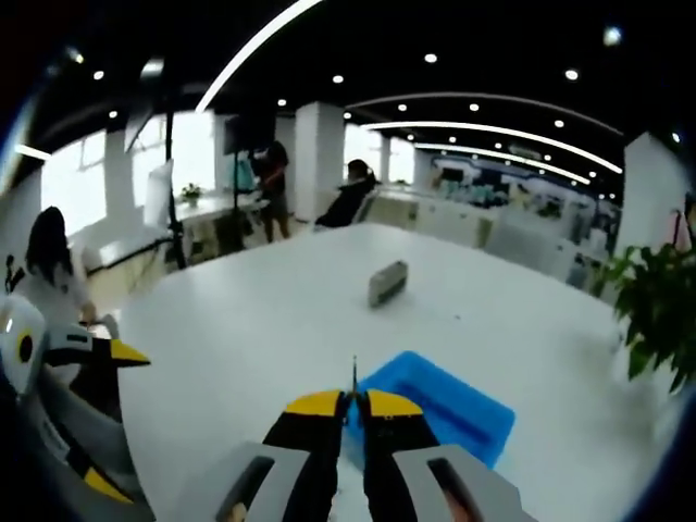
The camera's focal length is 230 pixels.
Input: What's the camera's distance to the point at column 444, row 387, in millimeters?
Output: 244 millimeters.
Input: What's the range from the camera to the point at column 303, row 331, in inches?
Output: 15.4 inches.
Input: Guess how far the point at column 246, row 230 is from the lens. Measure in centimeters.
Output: 203.3 centimeters.
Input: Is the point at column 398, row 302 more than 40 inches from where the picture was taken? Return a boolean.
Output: False
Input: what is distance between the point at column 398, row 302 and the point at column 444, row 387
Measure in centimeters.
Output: 25.9 centimeters.
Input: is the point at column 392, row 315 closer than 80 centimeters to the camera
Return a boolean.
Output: True
